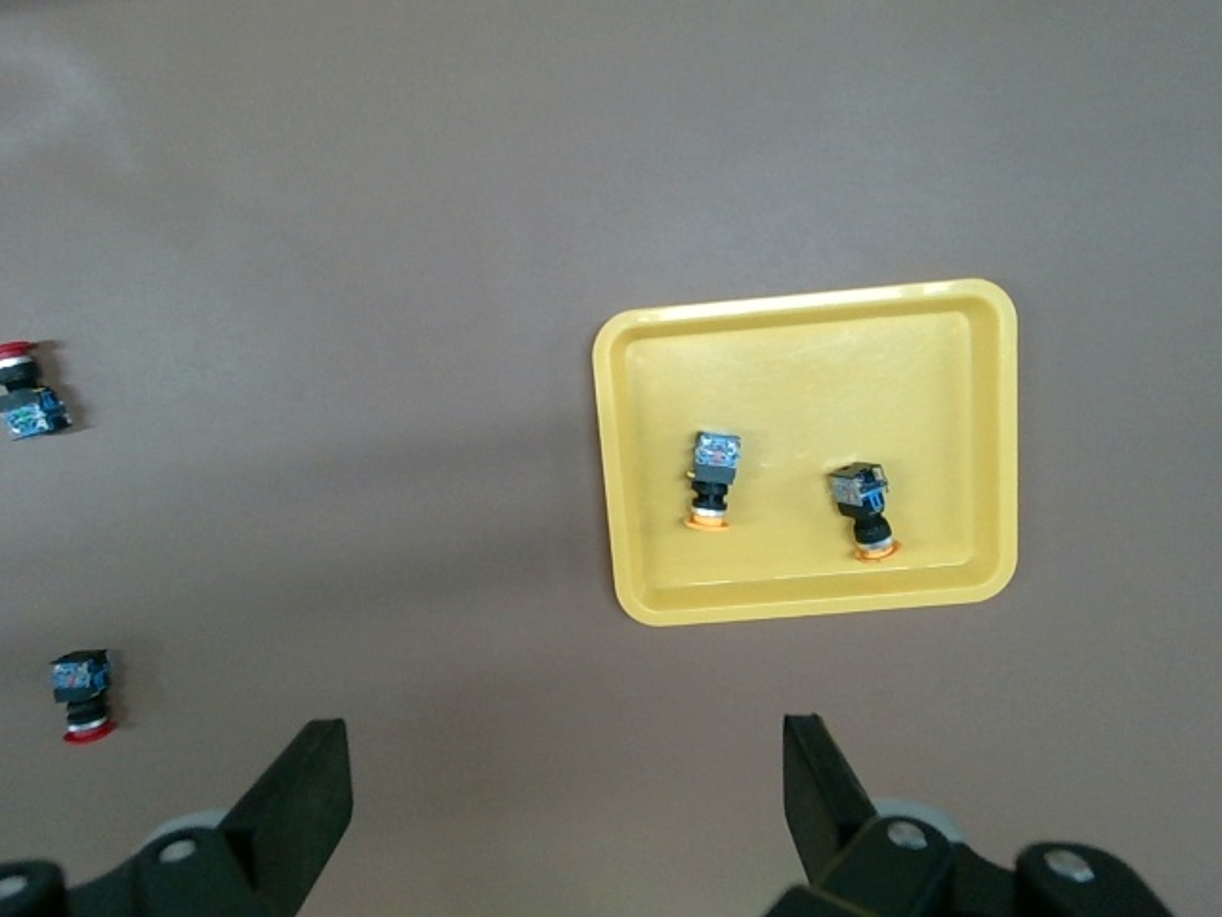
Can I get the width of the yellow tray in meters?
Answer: 0.325
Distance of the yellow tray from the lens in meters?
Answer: 0.607
